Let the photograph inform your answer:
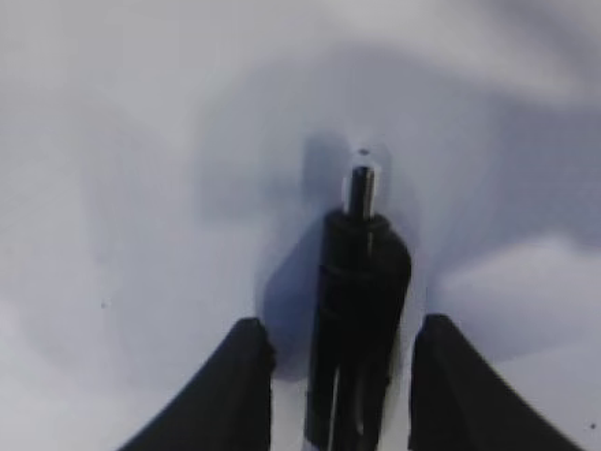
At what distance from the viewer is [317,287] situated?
0.390ft

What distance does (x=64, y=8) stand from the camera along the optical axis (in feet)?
0.359

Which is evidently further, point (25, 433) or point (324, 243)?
point (25, 433)

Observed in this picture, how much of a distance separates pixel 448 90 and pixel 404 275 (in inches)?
1.28

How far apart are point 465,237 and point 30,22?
8.1 centimetres

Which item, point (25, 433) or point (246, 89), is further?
point (25, 433)

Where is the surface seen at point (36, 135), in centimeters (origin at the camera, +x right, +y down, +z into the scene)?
(-4.5, -1.5, 11.7)

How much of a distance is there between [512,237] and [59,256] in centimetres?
8.2

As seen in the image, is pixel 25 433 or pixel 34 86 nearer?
pixel 34 86

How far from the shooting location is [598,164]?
113 mm

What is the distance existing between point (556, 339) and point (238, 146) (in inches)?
2.73

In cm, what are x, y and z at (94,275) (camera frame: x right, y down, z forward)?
(-3.7, 0.9, 12.6)

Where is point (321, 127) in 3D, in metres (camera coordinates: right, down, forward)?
(0.004, -0.017, 0.114)

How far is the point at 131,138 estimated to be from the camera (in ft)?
0.382

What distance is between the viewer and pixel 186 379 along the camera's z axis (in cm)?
13.2

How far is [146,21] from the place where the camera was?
0.359ft

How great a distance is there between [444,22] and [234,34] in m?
0.034

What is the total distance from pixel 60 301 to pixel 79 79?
0.041 meters

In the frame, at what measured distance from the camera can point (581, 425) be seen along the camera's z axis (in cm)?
13.1

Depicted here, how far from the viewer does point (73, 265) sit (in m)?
0.125

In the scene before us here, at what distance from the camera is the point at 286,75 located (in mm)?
111
